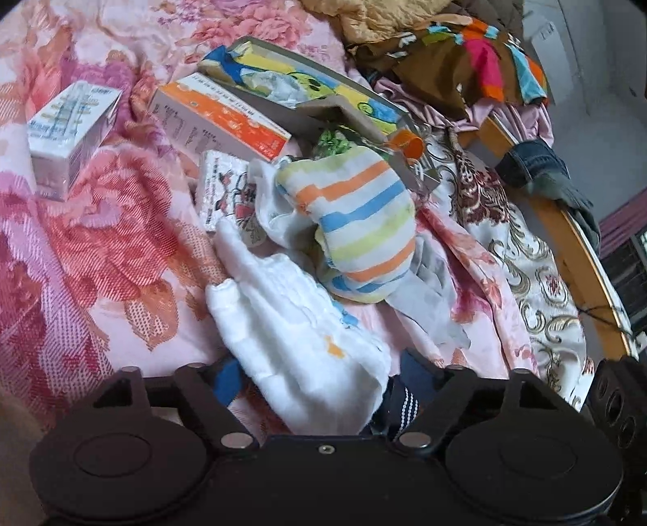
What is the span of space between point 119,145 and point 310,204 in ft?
0.512

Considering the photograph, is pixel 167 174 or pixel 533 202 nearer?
pixel 167 174

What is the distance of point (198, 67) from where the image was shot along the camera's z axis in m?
0.276

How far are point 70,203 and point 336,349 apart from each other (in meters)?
0.180

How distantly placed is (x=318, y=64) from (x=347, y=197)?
1.313ft

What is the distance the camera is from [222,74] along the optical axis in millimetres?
276

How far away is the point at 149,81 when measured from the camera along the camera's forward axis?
0.694 feet

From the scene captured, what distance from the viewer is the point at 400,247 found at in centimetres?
22.1

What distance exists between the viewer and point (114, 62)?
0.210 m

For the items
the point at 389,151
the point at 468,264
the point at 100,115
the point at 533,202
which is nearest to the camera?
the point at 100,115

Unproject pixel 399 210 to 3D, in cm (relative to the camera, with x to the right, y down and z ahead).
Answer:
(6.0, -4.2, 23.7)

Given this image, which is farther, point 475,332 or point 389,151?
point 389,151

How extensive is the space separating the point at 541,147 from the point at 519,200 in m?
0.128

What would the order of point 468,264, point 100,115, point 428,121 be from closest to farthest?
point 100,115
point 468,264
point 428,121

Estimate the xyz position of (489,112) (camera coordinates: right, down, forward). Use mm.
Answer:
(390, -364, 581)

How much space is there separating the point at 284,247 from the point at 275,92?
0.228 metres

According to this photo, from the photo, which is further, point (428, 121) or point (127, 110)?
point (428, 121)

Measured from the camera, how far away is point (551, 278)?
1.306ft

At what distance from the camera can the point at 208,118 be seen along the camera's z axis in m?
0.210

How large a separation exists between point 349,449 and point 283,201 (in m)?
0.162

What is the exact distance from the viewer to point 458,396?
76 millimetres

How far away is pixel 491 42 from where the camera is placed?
50.1cm

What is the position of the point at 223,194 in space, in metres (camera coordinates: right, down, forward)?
(-0.063, -0.044, 0.183)
